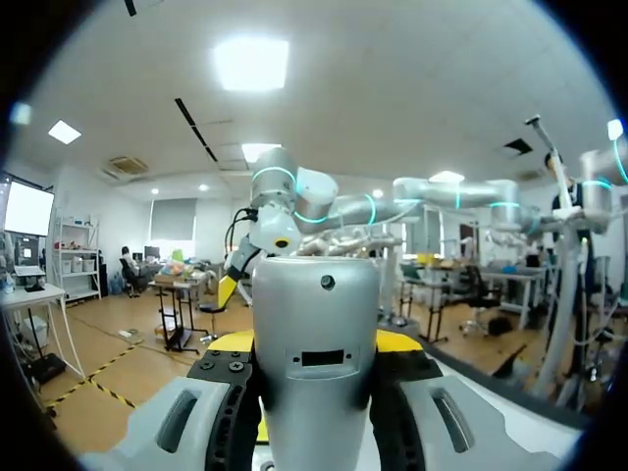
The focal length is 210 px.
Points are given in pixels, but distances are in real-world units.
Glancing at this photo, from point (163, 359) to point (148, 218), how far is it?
399.4 cm

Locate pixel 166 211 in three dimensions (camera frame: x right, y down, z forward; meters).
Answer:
(-3.701, -0.758, 4.022)

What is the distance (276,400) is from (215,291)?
3.802 metres

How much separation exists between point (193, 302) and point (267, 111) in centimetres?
319.9

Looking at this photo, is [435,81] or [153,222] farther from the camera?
[153,222]

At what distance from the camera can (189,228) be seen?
13.869 ft

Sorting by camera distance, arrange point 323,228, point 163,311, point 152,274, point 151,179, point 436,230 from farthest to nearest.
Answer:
point 436,230, point 152,274, point 151,179, point 163,311, point 323,228

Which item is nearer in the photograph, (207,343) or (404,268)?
(207,343)

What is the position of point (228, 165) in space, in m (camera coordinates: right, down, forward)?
(-1.668, -1.424, 3.384)

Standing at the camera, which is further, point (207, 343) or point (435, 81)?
point (207, 343)

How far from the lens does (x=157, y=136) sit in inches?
77.07

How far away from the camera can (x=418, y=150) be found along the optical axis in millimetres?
2788

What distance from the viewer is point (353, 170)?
3.790 meters

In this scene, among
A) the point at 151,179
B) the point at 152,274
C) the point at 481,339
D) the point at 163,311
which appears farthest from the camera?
the point at 152,274

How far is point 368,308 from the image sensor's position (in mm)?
76

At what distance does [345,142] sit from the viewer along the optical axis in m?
2.790

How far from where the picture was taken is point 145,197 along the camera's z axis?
3734 millimetres

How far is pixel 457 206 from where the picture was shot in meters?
0.614

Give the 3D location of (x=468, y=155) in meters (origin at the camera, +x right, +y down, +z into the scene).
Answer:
(2.502, -1.459, 2.588)

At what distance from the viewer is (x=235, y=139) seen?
2.549m

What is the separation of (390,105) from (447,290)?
3.740 metres

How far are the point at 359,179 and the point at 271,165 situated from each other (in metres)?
4.120

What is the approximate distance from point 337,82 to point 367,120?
0.753 metres
